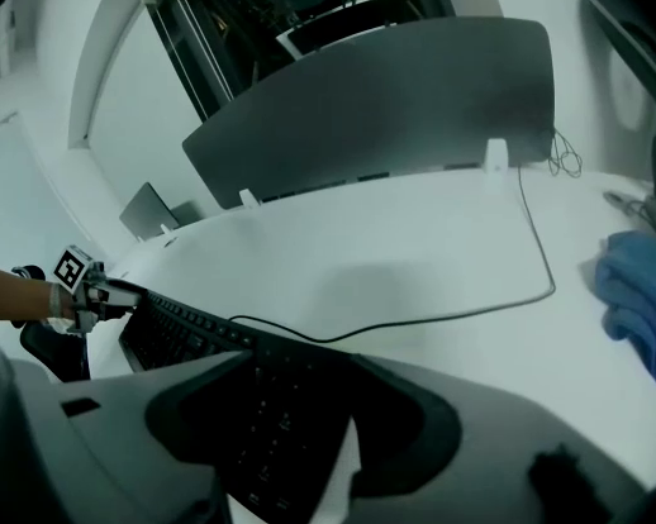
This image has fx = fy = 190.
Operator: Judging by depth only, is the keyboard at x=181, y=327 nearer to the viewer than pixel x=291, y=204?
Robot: Yep
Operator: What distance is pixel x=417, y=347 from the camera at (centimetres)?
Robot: 13.9 centimetres
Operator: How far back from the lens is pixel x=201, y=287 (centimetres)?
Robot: 29.6 centimetres
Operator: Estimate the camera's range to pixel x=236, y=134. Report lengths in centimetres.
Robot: 34.3 centimetres
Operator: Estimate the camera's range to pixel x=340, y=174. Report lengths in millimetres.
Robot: 369 millimetres
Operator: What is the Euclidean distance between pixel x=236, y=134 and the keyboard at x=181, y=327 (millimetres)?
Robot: 399 millimetres
